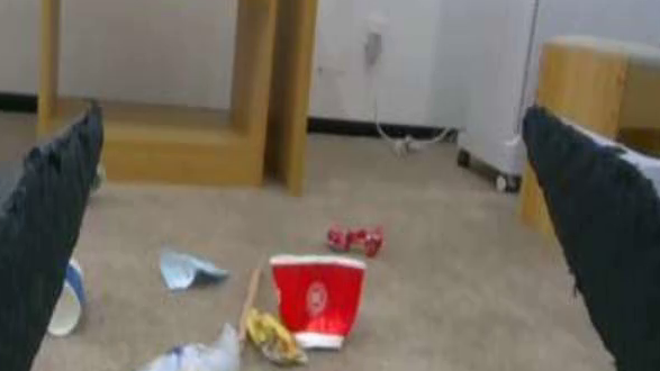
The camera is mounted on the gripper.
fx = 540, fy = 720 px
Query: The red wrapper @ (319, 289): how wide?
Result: About 136mm across.
